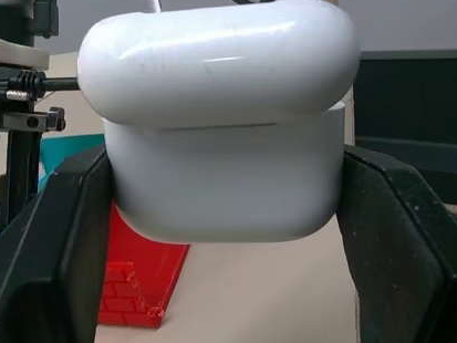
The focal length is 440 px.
the rounded white plastic case located at (222, 142) breadth ... 4.7 cm.
